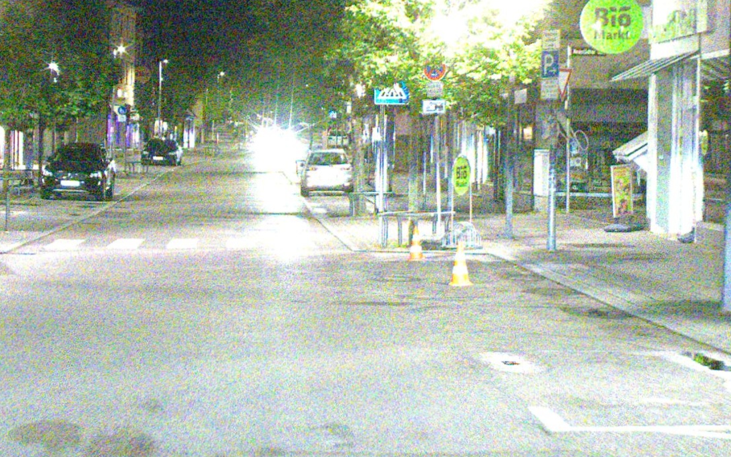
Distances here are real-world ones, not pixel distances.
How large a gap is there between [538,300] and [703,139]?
1561 centimetres

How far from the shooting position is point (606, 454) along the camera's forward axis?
1220cm

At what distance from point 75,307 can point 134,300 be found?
137 centimetres

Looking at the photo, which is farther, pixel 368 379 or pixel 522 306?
pixel 522 306

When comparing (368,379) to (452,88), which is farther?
(452,88)

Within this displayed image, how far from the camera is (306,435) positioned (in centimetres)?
1280

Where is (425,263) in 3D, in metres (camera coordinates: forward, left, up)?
(31.76, -0.84, -0.48)

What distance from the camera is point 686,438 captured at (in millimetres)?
12802

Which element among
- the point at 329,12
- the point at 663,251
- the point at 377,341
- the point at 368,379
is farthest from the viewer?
the point at 329,12

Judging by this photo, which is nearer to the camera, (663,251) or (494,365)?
(494,365)

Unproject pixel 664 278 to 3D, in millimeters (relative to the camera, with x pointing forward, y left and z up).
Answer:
(27572, -3571, -599)

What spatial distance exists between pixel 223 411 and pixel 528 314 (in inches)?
345

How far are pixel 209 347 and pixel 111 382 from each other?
118 inches

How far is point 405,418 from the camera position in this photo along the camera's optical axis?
45.0 ft

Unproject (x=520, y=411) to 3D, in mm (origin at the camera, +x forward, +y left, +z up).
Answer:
(14046, -942, -1110)

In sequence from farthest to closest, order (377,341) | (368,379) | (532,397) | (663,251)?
(663,251) > (377,341) > (368,379) > (532,397)

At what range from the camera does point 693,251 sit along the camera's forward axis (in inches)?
1325

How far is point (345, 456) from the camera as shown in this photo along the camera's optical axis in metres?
12.1

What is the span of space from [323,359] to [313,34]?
3641cm

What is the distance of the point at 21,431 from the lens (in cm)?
1302

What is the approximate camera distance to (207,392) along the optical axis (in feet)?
49.8

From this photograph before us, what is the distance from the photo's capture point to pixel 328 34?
53143 mm

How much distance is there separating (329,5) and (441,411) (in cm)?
3861
